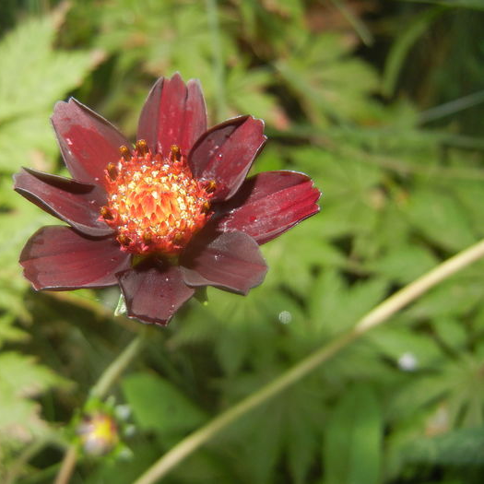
The real-world width of the dark red flower at (159, 204) is close to 4 cm.
From where the picture was taken, the dark red flower at (159, 204) is about 12 cm away.
Relative to the camera, the yellow disc floret sits at a depth of 12 cm.
